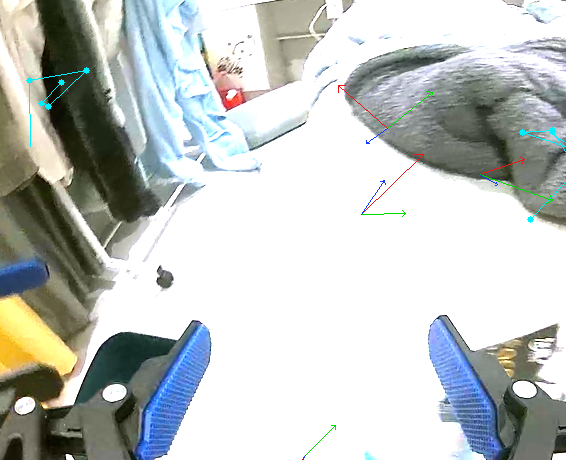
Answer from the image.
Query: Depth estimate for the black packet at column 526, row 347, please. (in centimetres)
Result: About 14.1 cm.
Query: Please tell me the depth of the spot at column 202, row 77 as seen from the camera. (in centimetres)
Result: Somewhere near 116.3 cm.
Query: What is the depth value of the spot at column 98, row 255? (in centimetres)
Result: 86.7 cm.
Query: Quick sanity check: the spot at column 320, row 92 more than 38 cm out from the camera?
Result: Yes.
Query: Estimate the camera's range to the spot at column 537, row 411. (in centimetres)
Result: Maybe 5.5 cm.
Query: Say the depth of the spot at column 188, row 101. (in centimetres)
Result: 114.5 cm, roughly.
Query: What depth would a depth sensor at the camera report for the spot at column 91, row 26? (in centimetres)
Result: The camera is 49.7 cm from the spot at column 91, row 26.
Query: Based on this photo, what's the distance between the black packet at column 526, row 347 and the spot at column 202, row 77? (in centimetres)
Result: ~127.6 cm
